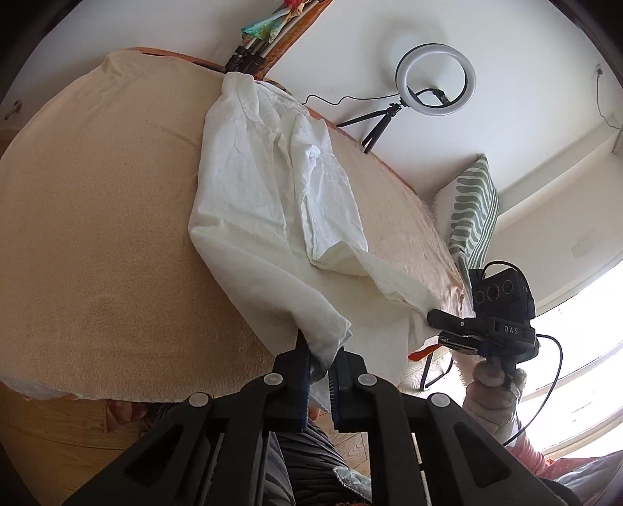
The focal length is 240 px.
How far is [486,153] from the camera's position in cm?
82.4

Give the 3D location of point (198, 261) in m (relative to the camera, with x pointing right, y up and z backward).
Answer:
(-0.096, 0.006, -0.181)

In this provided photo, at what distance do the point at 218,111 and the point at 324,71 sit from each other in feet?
1.36

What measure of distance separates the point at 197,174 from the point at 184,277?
111 mm

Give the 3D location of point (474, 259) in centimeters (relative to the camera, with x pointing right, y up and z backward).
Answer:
(92.1, 5.2, -114.6)

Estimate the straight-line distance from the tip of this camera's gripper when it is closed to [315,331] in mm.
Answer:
21

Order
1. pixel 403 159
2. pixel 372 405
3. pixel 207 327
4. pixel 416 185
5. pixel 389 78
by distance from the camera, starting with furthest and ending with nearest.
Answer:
pixel 416 185
pixel 403 159
pixel 389 78
pixel 207 327
pixel 372 405

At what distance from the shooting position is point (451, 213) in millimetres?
942

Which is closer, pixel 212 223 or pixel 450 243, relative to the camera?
pixel 212 223

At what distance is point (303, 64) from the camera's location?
0.45 m

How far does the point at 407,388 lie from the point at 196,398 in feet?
3.59

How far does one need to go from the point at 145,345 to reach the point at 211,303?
0.06 m

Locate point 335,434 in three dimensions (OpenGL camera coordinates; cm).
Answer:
(6.4, -50.5, -59.6)

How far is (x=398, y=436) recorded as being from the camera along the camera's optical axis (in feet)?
0.17

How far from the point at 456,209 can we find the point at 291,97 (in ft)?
2.81

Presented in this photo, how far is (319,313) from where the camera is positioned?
0.384 ft

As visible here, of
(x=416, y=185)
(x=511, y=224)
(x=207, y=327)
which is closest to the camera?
(x=207, y=327)

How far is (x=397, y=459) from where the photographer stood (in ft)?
0.14

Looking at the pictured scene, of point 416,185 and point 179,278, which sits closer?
point 179,278

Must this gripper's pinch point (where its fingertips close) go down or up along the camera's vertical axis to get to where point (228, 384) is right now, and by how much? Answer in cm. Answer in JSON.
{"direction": "down", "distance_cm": 5.1}

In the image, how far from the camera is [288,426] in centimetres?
6.8

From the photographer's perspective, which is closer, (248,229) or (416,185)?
(248,229)

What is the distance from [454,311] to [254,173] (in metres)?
0.59

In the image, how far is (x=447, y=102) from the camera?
0.52 metres

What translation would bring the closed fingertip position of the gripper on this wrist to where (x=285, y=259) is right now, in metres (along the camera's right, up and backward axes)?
(-0.027, 0.043, -0.098)

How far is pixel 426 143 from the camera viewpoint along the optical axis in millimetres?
770

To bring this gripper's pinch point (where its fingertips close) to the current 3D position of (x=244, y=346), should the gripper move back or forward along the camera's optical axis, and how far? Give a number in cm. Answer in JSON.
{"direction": "forward", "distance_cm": 4.6}
